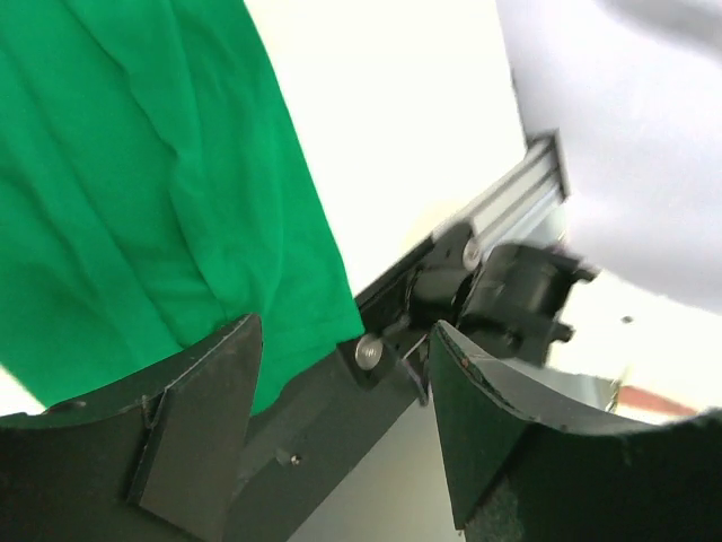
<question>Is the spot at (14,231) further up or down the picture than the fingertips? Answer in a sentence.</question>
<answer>The spot at (14,231) is further up in the picture.</answer>
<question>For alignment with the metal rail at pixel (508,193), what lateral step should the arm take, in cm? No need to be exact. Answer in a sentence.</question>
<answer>The TCP must translate sideways to align with the metal rail at pixel (508,193), by 17 cm right.</answer>
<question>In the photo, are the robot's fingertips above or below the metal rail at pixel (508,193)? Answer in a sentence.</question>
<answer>In the photo, the robot's fingertips are below the metal rail at pixel (508,193).</answer>
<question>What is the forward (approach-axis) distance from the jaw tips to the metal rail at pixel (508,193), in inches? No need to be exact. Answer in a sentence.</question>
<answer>The remaining forward travel before the fingers are even with the metal rail at pixel (508,193) is 13 in.</answer>
